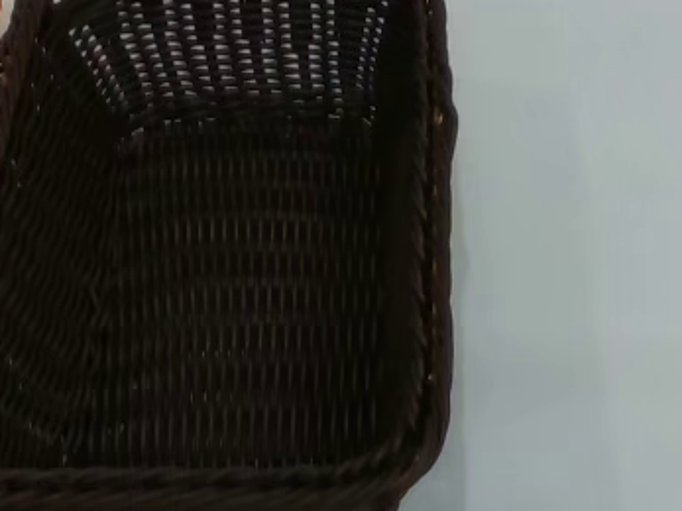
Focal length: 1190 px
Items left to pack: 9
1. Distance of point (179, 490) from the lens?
41.9 cm
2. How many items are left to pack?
There are 9 items left to pack.
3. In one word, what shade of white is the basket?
Dark
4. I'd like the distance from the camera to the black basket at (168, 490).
42.0 cm
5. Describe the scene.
A dark woven basket with a braided rim is seen from above, and it looks empty. It rests on a plain, pale surface that fills the right side of the view.
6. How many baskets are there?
Just one.
